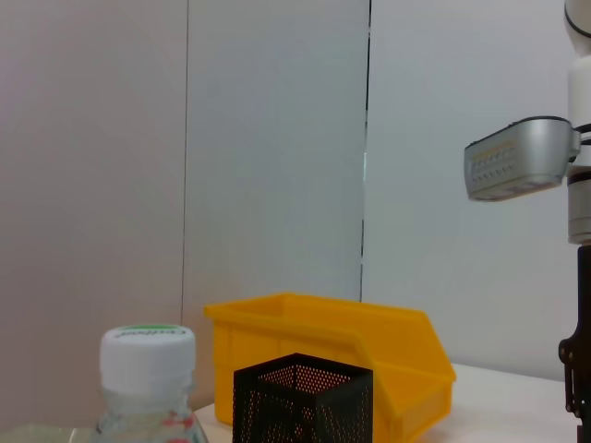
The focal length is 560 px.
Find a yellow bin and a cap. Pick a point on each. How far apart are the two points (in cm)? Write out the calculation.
Yellow bin: at (392, 341), depth ≈ 59.2 cm
Cap: at (149, 359), depth ≈ 18.8 cm
Difference in the image plane ≈ 17.5 cm
Depth difference = 59.2 - 18.8 = 40.4 cm
Distance = √(difference in the image plane² + depth difference²) = √(17.5² + 40.4²) = 44.0 cm
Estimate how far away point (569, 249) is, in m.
0.775
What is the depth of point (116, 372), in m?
0.189
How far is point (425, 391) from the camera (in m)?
0.522
